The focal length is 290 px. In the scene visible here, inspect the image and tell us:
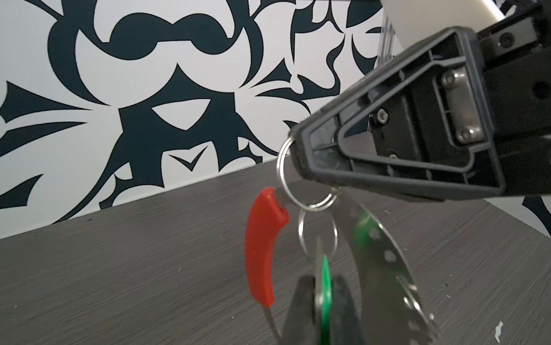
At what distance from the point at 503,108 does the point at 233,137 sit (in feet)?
2.227

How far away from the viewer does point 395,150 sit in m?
0.127

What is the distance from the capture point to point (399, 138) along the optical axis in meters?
0.123

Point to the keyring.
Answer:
(280, 168)

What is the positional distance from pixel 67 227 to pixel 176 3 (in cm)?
43.4

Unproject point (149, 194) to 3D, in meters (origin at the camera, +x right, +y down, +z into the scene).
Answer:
(-0.273, 0.039, 0.713)

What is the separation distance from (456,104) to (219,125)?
0.650m

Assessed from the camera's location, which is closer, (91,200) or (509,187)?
(509,187)

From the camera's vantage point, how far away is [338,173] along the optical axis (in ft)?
0.306

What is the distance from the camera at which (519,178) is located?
9.7 cm

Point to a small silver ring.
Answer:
(317, 235)

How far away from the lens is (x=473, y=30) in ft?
0.340

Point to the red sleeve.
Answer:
[262,248]

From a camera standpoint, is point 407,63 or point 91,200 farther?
point 91,200

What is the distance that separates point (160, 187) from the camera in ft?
2.353

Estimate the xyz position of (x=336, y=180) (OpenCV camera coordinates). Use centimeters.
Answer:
(2.1, 0.2, 9.4)

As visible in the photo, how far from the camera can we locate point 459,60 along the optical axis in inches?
3.90

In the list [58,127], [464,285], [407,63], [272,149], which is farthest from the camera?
[272,149]

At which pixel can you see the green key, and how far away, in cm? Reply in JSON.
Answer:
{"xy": [327, 294], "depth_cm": 8.8}

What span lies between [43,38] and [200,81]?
0.254m

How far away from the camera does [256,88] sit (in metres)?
0.720
